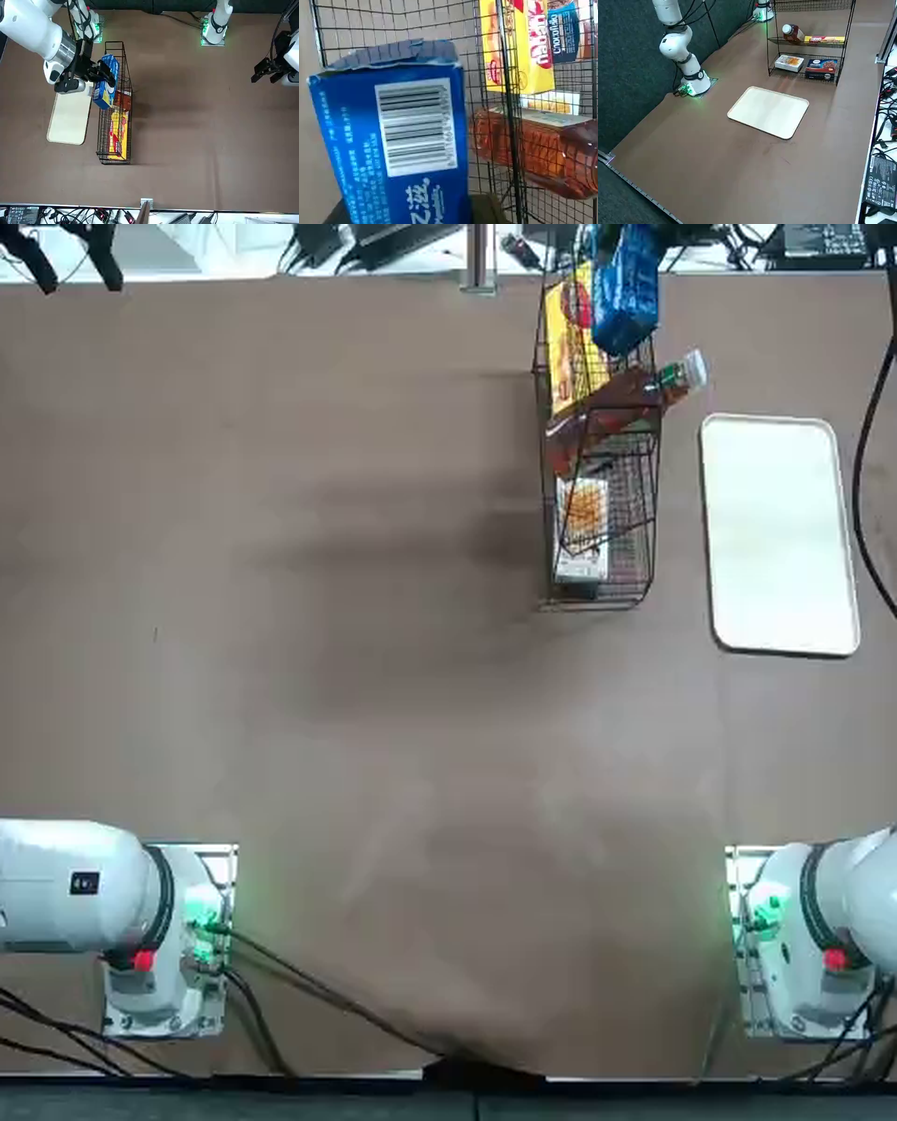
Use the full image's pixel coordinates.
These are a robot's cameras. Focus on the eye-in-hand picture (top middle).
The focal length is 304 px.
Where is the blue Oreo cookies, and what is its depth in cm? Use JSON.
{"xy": [396, 162], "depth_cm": 9.6}
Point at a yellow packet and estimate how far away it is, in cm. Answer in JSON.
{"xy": [513, 12], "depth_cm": 34.3}
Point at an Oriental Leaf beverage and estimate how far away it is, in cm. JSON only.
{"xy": [570, 153], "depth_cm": 26.9}
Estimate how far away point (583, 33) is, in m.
0.45
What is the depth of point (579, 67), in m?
0.51
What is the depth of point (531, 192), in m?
0.60
